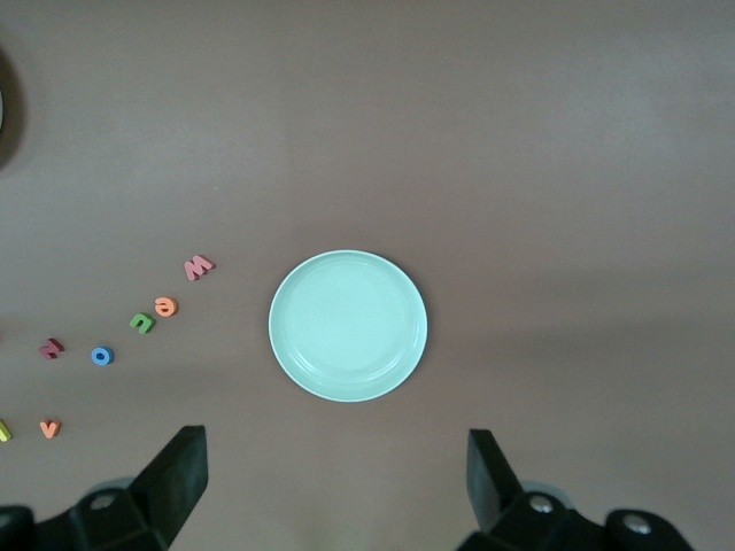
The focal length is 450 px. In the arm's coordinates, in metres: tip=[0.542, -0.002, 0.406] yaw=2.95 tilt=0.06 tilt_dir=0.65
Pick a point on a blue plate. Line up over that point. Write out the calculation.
Blue plate: pixel (348, 324)
Spot straight below the gripper: (371, 273)
Offset right in the image ≈ -0.031 m
Offset up in the image ≈ -0.067 m
Image right, in the arm's axes = (cos(yaw), sin(yaw)) = (cos(2.95), sin(2.95)) = (-0.982, 0.190)
Image up, in the arm's axes = (-sin(yaw), cos(yaw)) = (-0.190, -0.982)
Move = offset right × image right + offset up × image up = -0.031 × (-0.982, 0.190) + (-0.067) × (-0.190, -0.982) = (0.043, 0.060) m
Target = tip + move = (0.542, -0.002) + (0.043, 0.060) = (0.585, 0.058) m
Length of the move = √(0.043² + 0.060²) = 0.074 m
Lined up already (within 0.02 m)? 0.074 ≥ 0.02, so no
